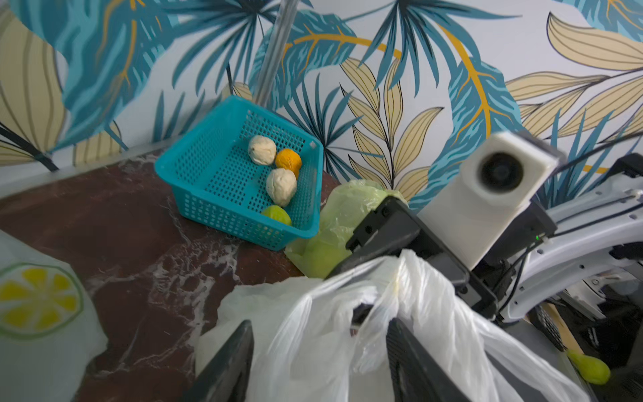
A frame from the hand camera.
> To place the basket at (222, 217) at the horizontal centre of the image, should we move it left or right?
right
> Relative to the pears, is the gripper on the right or the left in this photo?
right
> If the gripper travels 200 millimetres the way it's pointing, do its fingertips stop short of the point level with the pears? True or false?
true
